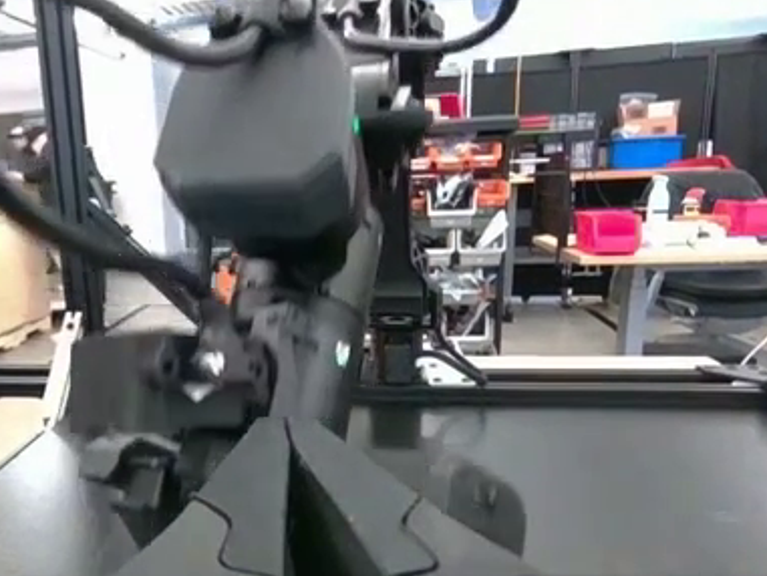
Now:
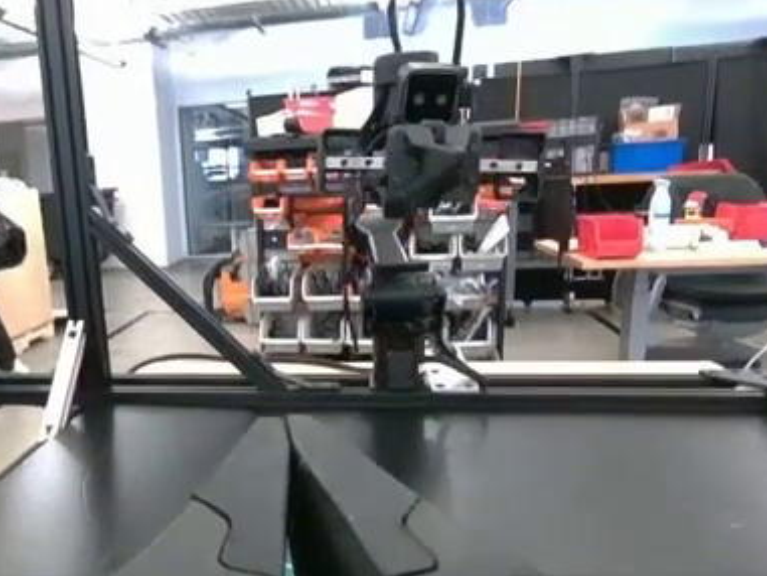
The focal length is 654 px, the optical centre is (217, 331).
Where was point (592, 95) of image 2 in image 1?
[592, 91]
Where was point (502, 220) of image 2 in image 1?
[500, 215]
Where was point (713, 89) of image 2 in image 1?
[713, 85]
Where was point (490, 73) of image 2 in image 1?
[489, 68]
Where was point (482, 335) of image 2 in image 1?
[479, 330]
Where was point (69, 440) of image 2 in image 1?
[67, 432]
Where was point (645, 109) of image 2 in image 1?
[644, 105]
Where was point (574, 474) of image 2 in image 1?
[571, 468]
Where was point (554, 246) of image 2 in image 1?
[553, 242]
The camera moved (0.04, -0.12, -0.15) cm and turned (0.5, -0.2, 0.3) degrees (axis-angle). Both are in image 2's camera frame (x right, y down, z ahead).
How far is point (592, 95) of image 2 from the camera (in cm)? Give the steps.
Match in image 1: (592, 91)
Lens distortion: small
Without the rotation = (592, 91) rotated by (-0.5, 0.2, -0.3) degrees = (593, 95)
Disparity in x = 593 - 592 = 1 px, too small to triangulate
Depth: about 380.9 cm
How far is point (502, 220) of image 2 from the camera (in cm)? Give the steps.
Match in image 1: (500, 215)
Lens distortion: small
Without the rotation = (500, 215) rotated by (-0.5, 0.2, -0.3) degrees = (502, 219)
Disparity in y = 219 - 220 = -1 px, too small to triangulate
Depth: about 212.6 cm
